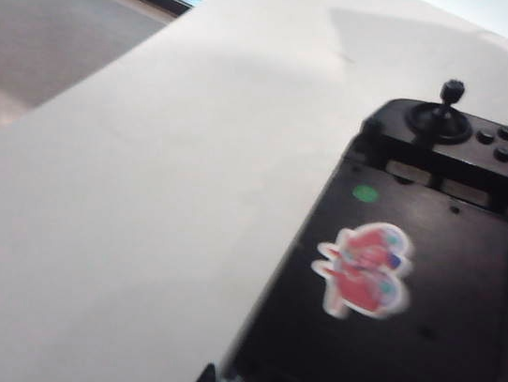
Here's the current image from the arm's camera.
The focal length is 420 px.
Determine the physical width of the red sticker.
Probably around 3.8 cm.
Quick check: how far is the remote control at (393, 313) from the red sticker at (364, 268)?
Straight line: 1.9 cm.
